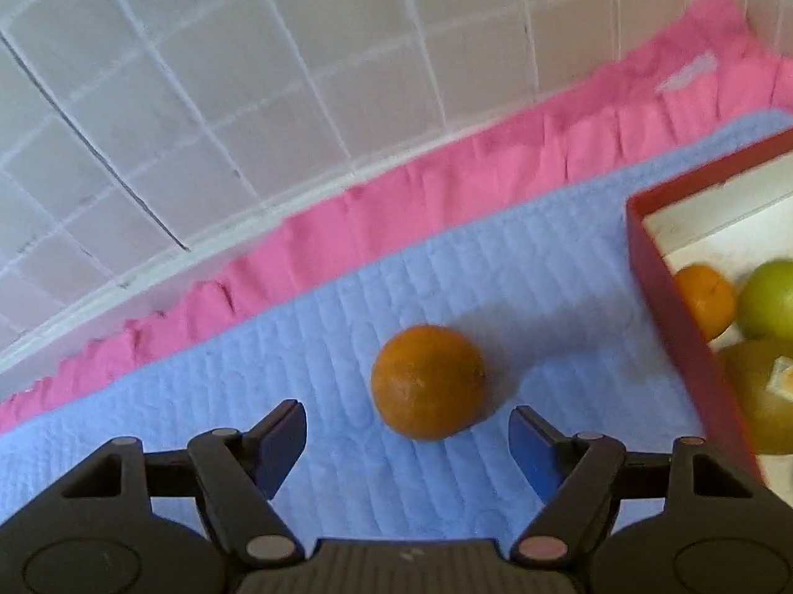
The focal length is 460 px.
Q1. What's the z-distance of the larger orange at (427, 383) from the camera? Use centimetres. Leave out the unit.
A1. 20.4

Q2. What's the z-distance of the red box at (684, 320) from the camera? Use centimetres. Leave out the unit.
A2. 17.8

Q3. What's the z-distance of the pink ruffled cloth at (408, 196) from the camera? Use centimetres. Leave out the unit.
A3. 30.9

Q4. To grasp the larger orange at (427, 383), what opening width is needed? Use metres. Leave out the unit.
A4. 0.056

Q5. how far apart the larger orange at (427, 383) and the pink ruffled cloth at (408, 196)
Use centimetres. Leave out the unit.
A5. 14.9

